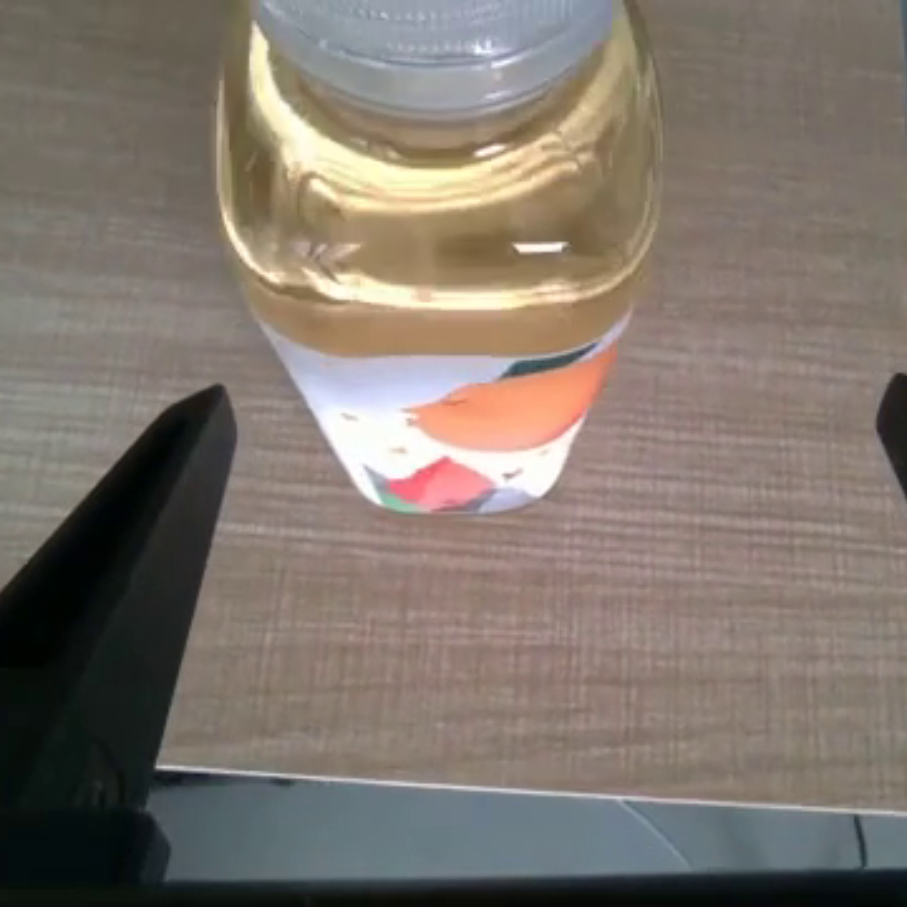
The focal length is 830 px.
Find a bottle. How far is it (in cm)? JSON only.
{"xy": [467, 376], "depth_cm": 12.2}
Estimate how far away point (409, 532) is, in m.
0.238
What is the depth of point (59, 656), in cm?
8.0
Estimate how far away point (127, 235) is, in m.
0.259
